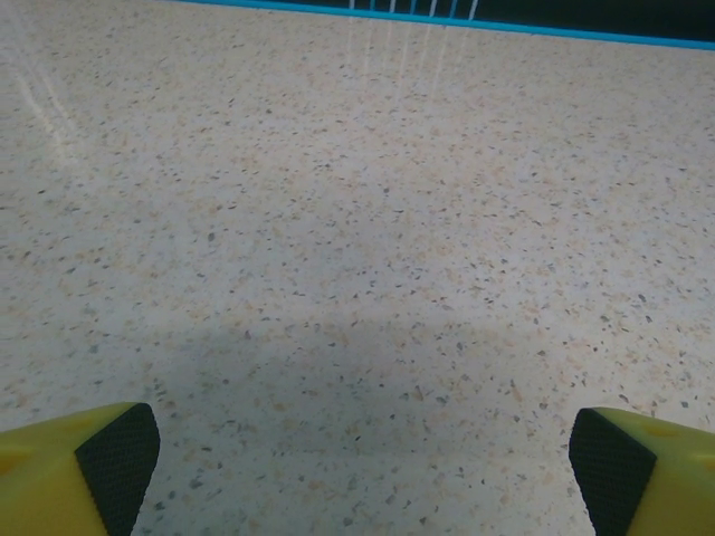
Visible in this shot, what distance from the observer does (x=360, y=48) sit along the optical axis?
332 mm

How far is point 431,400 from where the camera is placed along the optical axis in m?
0.171

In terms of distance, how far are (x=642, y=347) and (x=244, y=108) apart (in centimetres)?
25.5

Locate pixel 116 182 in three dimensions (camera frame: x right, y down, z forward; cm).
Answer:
(-12.7, -4.5, 22.7)

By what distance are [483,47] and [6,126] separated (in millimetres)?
334

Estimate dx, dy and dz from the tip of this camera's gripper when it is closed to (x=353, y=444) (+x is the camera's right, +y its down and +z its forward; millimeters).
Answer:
(-3, 31, 65)

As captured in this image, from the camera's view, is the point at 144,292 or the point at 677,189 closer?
the point at 144,292

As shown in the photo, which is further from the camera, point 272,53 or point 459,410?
point 272,53

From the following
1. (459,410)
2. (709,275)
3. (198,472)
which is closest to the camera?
(198,472)

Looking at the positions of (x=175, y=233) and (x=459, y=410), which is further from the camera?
(x=175, y=233)

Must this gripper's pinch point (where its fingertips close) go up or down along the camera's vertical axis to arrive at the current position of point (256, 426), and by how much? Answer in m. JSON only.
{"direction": "down", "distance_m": 0.024}

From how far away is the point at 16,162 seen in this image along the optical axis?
0.230 meters

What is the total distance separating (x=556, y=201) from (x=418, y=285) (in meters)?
0.105

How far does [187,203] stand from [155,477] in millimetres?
130

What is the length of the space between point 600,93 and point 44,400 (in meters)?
0.383

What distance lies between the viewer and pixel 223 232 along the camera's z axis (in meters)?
0.212

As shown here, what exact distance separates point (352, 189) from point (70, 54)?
229 millimetres

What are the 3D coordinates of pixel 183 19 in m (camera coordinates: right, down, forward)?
(-0.137, -0.195, 0.339)

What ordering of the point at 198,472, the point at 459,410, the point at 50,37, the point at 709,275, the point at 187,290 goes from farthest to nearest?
the point at 50,37 → the point at 709,275 → the point at 187,290 → the point at 459,410 → the point at 198,472

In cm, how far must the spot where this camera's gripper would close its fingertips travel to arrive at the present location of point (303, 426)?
7.5

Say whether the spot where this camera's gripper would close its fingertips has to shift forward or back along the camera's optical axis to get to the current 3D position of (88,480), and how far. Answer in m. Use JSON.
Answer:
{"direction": "back", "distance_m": 0.021}

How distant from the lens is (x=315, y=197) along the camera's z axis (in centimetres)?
23.2

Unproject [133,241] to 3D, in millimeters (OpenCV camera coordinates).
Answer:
(-106, -12, 205)

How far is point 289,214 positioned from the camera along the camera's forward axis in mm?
223

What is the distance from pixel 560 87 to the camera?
321 millimetres

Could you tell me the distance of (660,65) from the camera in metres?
0.356

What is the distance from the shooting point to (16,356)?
0.167 m
